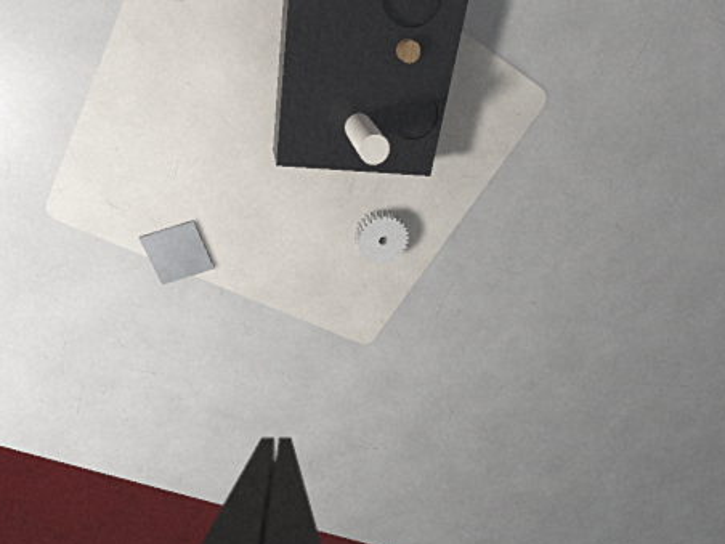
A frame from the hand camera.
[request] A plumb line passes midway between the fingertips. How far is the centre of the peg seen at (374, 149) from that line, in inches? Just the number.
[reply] 4.0
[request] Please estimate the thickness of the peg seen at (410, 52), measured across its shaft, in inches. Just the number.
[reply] 0.7
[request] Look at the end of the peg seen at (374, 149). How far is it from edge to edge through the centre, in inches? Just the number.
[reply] 0.9
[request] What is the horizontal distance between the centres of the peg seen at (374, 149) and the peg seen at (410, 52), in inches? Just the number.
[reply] 2.9
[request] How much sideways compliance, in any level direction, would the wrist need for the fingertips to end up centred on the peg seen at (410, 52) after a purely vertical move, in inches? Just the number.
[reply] 5.5
